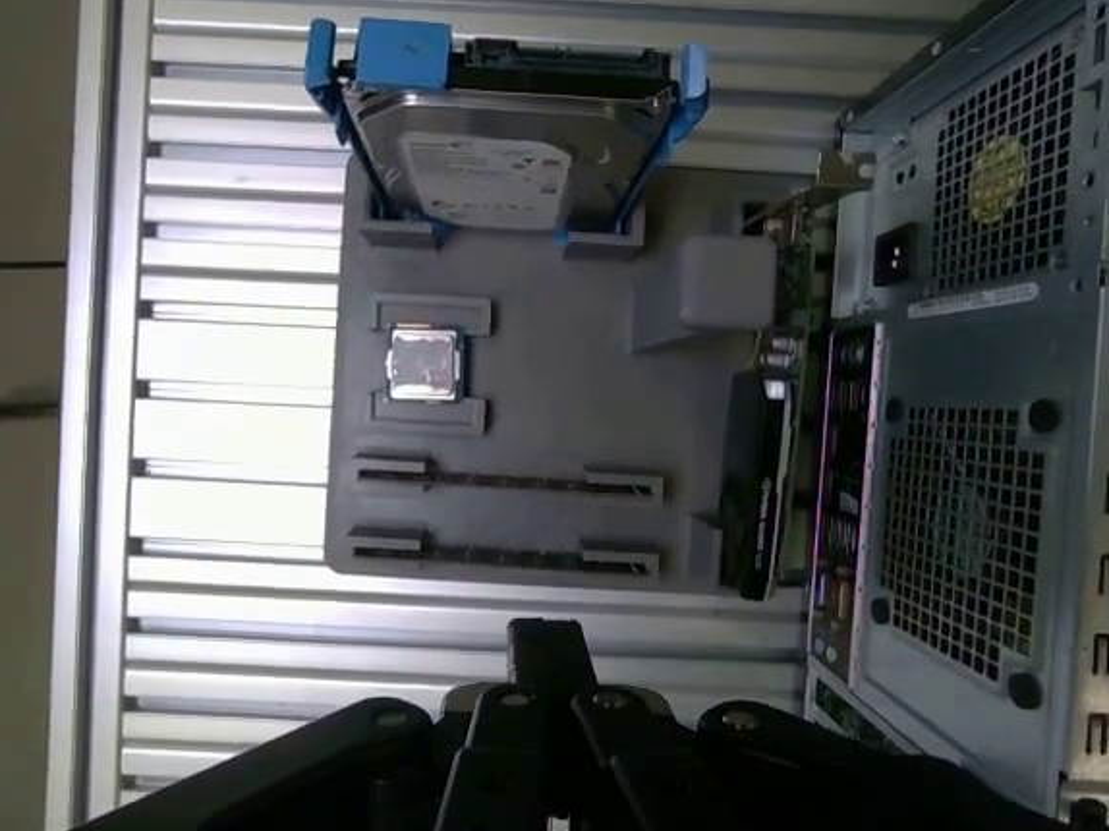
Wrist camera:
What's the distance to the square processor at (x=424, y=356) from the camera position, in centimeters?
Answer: 35.8 cm
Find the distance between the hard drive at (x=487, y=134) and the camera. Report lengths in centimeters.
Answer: 24.7 cm
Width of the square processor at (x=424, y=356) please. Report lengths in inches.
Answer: 1.3 in
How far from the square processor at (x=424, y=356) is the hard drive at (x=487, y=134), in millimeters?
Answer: 132 mm
